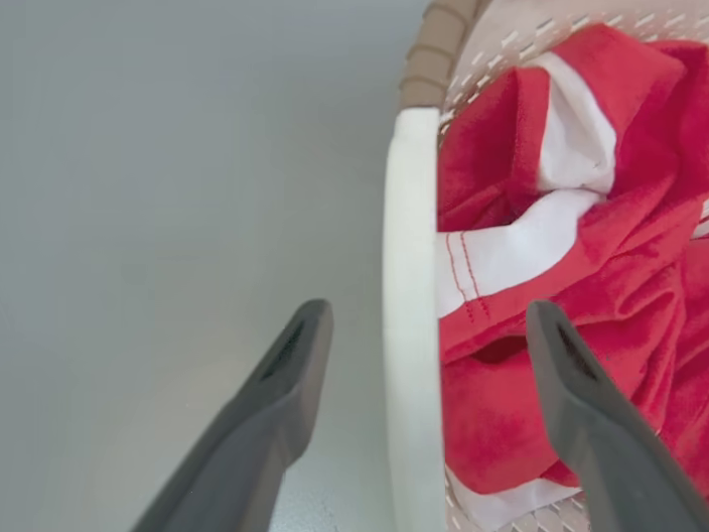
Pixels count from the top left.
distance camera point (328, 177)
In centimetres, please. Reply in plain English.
I'd estimate 25.8cm.
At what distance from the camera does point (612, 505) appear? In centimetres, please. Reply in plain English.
Around 6.5cm.
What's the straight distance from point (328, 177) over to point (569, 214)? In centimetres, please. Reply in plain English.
I'd say 13.8cm.
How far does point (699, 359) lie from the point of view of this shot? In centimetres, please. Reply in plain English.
I'd estimate 18.2cm.
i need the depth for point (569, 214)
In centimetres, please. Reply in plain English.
I'd say 15.0cm.
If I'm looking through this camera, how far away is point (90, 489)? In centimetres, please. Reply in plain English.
Point (90, 489) sits about 25.2cm away.
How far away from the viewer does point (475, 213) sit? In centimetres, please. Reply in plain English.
Roughly 17.1cm.
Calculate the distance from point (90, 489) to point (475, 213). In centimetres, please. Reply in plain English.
~23.2cm
